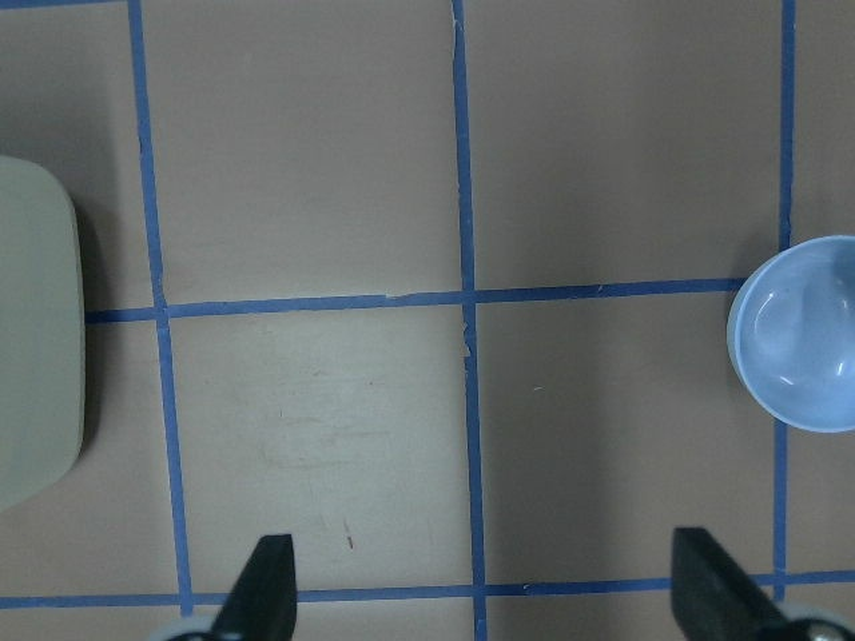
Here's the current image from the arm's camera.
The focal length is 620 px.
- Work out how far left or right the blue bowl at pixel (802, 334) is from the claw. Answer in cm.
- right: 27 cm
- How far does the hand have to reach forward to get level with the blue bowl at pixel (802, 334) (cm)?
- 32 cm
